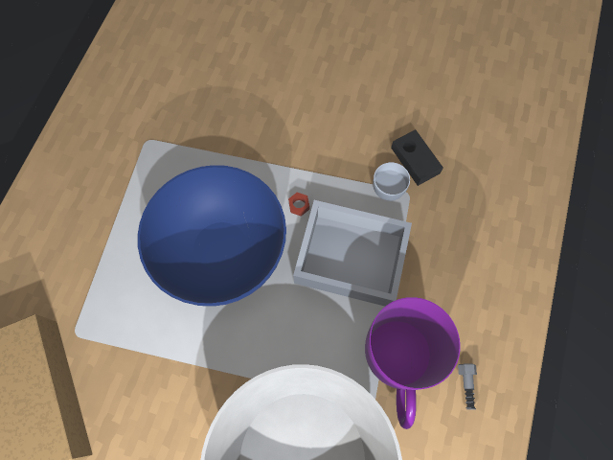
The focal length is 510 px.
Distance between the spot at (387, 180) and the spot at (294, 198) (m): 0.129 m
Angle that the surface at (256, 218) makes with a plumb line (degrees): 48 deg
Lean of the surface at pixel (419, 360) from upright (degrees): 90 deg
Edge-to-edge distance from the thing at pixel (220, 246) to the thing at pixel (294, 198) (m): 0.033 m
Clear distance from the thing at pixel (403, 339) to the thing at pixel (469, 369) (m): 0.031 m
